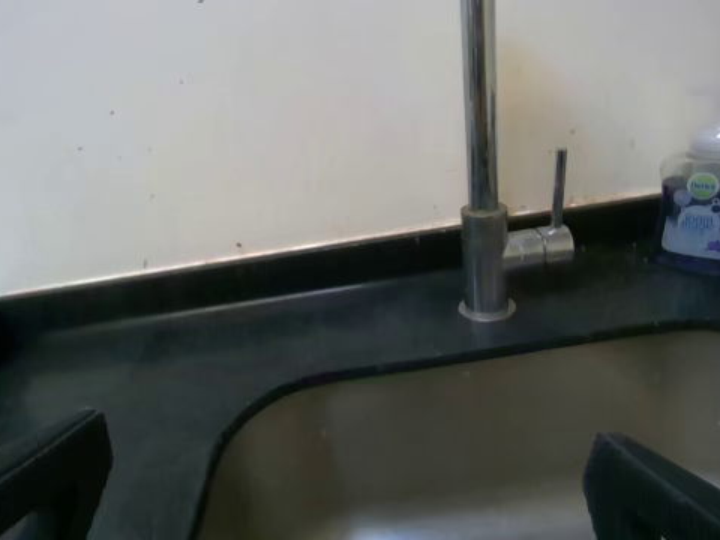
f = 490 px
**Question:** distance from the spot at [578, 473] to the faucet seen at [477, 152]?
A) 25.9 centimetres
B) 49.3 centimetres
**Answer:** A)

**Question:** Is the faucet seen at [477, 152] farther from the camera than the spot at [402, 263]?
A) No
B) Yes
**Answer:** A)

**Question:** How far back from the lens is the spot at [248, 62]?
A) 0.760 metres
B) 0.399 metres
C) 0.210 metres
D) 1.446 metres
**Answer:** B)

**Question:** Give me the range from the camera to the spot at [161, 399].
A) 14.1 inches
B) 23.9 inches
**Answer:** A)

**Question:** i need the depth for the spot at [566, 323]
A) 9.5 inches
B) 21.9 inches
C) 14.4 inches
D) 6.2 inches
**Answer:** C)

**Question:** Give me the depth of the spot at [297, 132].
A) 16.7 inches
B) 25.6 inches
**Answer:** A)

